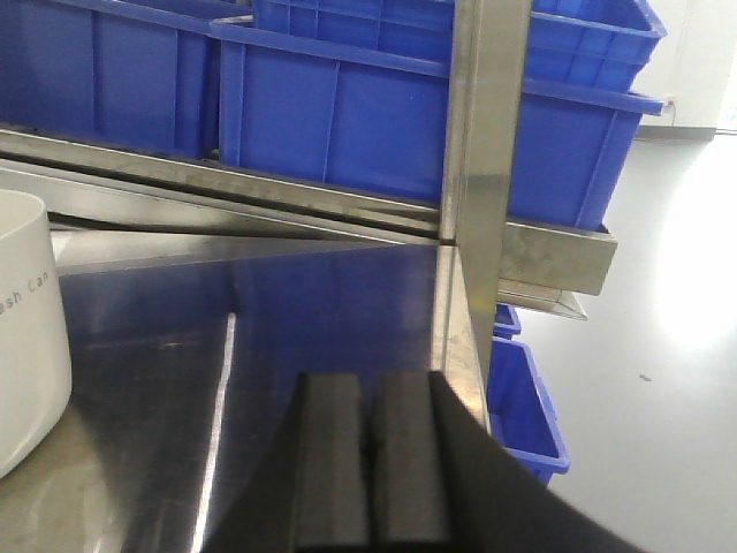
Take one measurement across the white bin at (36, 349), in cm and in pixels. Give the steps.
True span: about 12.5 cm
Edge pixels: (36, 196), (36, 446)
Span in pixels = 446 - 196 = 250 px
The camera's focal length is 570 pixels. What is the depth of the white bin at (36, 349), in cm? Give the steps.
Distance = focal length * true span / span in pixels = 570 * 12.5 / 250 = 28.5 cm
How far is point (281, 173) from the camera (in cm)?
63.0
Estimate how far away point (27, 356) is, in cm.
26.9
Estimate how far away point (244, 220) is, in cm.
62.3
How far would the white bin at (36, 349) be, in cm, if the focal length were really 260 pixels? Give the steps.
Distance = focal length * true span / span in pixels = 260 * 12.5 / 250 = 13.0 cm
